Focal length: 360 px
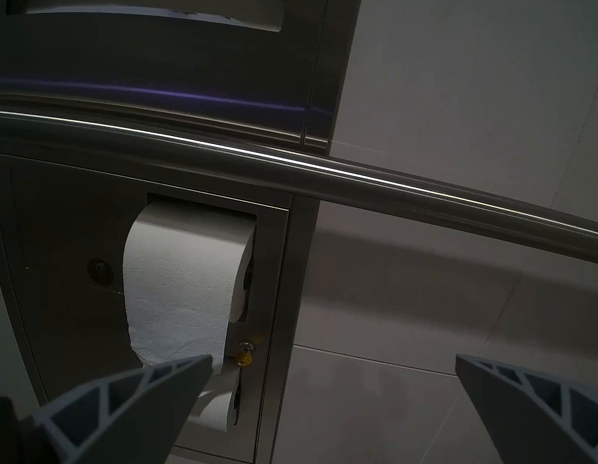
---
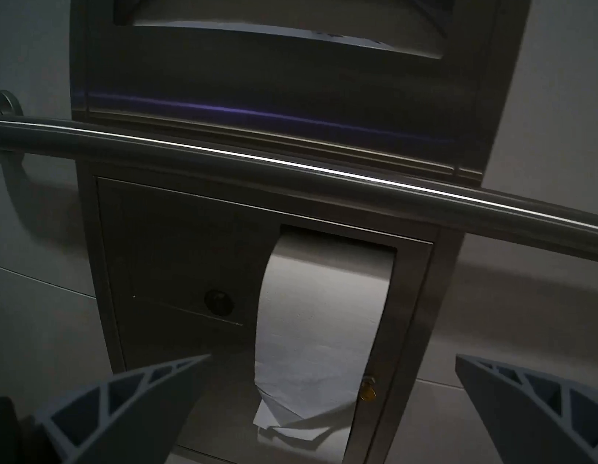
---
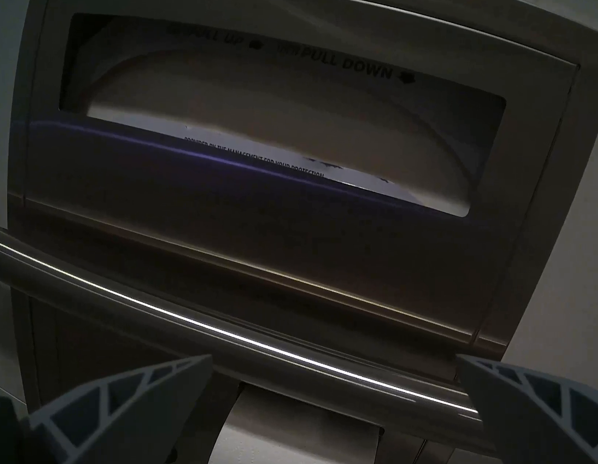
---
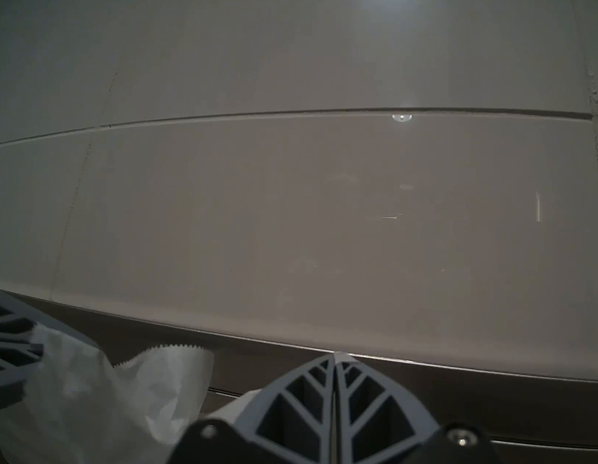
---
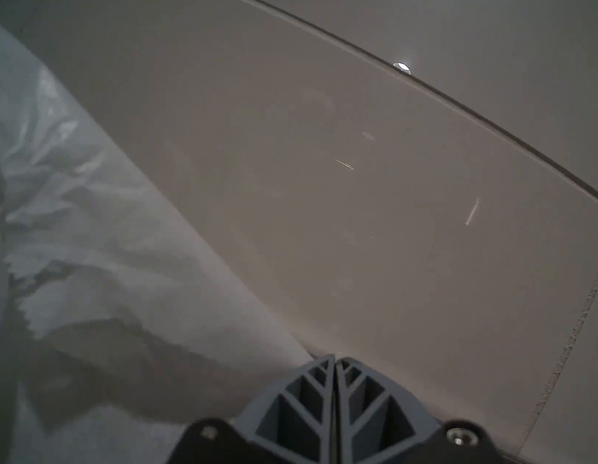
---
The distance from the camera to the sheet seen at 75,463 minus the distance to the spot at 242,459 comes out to two inches.
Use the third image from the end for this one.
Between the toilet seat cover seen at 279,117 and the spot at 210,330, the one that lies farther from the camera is the toilet seat cover seen at 279,117.
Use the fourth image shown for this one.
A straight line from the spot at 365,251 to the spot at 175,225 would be four inches long.
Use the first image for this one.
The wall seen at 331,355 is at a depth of eighteen inches.
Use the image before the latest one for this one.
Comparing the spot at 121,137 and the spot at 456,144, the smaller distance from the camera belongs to the spot at 456,144.
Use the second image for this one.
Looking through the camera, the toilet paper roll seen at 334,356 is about thirteen inches away.
